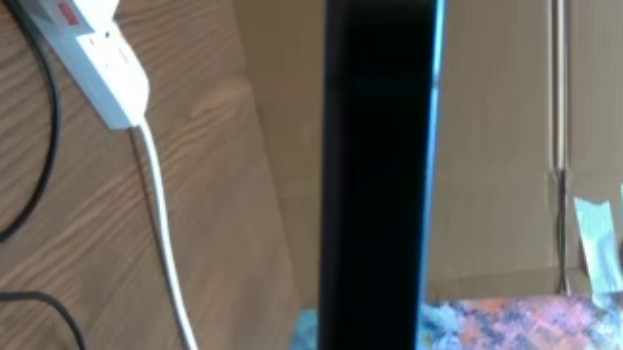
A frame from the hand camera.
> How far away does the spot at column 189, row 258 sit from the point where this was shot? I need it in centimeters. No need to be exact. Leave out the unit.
65
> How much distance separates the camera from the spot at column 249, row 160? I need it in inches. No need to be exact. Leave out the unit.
35
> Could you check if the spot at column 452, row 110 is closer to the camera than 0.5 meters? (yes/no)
no
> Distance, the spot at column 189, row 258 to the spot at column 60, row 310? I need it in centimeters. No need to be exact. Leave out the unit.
23
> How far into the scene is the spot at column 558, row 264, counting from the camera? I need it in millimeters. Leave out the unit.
985
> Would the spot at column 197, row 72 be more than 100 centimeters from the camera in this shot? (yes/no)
no
